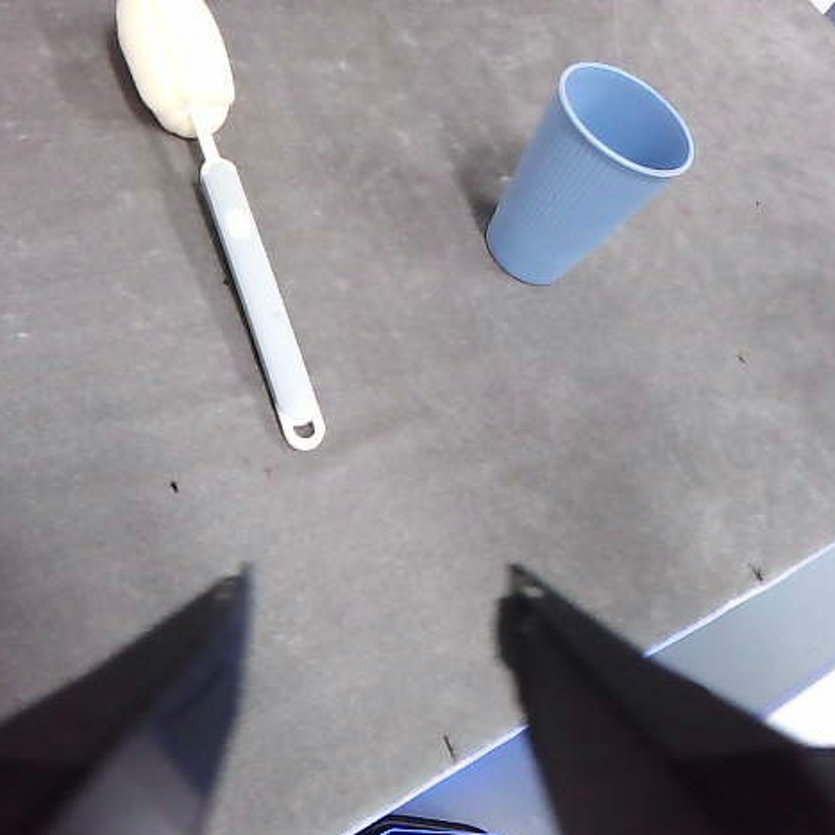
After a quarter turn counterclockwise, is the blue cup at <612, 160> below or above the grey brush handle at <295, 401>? above
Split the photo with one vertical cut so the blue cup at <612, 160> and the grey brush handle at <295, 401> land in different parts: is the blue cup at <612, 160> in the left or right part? right
